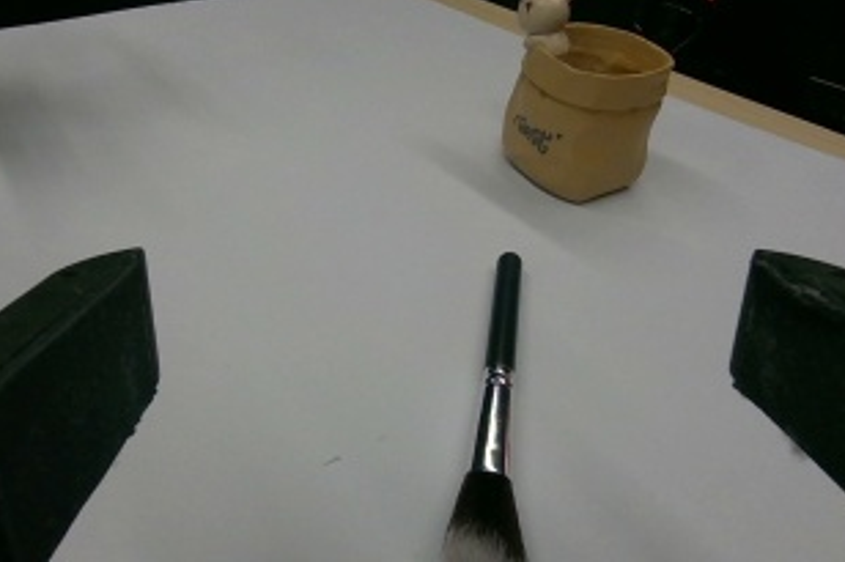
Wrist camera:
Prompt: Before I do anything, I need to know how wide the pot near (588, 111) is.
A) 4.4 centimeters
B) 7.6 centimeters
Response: B)

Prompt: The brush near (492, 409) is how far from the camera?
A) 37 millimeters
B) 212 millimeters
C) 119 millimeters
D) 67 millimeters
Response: B)

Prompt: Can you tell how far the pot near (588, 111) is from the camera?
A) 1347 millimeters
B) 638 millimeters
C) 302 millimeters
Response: C)

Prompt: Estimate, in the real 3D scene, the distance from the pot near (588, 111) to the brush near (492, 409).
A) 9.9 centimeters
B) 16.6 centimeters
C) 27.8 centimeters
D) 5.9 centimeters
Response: B)

